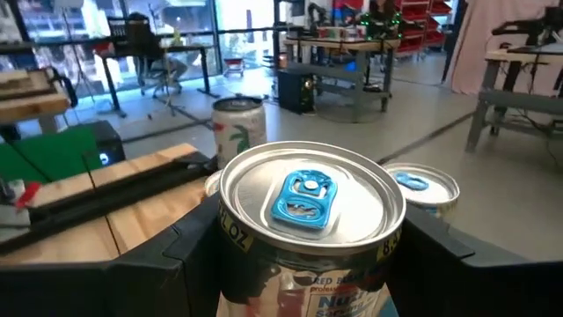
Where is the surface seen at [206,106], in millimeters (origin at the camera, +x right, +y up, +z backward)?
(-1014, 678, -3947)

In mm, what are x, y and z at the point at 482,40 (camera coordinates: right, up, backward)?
(2671, 1503, -3722)

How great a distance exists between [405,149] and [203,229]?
2767 millimetres

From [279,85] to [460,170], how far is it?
228.2 cm

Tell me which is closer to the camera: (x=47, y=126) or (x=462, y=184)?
(x=47, y=126)

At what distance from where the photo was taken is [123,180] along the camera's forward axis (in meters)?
0.532

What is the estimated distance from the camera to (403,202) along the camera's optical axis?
0.077 metres

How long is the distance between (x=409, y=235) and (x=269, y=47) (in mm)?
5490

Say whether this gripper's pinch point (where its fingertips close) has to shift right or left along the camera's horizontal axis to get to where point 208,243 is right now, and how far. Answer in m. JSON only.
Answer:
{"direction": "left", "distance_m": 0.029}

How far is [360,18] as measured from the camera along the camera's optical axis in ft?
10.517

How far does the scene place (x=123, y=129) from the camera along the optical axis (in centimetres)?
327.3

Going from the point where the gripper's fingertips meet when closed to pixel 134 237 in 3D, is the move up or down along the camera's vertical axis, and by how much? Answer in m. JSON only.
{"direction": "down", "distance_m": 0.101}

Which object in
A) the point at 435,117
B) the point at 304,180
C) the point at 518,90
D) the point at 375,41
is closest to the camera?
the point at 304,180

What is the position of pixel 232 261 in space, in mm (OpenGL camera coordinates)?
(-12, -27, -74)

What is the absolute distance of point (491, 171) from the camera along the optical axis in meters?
2.177

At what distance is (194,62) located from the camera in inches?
183.18

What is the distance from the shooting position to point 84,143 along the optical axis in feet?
4.172

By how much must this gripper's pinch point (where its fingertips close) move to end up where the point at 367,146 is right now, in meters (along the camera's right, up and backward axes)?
(0.810, 0.100, -2.572)

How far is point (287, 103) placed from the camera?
367.0 centimetres

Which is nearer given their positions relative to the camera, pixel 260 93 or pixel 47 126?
pixel 47 126

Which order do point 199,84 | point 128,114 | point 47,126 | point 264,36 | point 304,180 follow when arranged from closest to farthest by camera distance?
1. point 304,180
2. point 47,126
3. point 128,114
4. point 199,84
5. point 264,36

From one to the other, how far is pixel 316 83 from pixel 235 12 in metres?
2.320

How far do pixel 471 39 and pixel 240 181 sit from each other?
4.800 meters

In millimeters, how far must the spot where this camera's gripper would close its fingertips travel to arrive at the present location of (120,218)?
448

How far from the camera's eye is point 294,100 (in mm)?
3528

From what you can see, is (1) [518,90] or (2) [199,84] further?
(2) [199,84]

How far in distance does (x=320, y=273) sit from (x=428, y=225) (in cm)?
3.3
